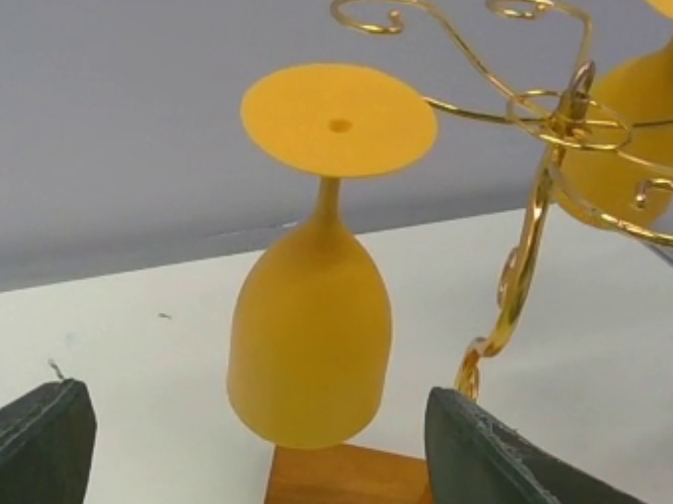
Operator: How far off is the spot at pixel x=497, y=201 from the spot at pixel x=44, y=80?
A. 57 cm
B. 84 cm
Robot: A
Operator: How far off is the spot at pixel x=120, y=403 from the spot at pixel x=495, y=189?
A. 56 cm
B. 99 cm
Robot: A
Operator: How far off is the spot at pixel x=471, y=237 from the spot at pixel x=318, y=68?
A. 29 cm
B. 58 cm
Robot: B
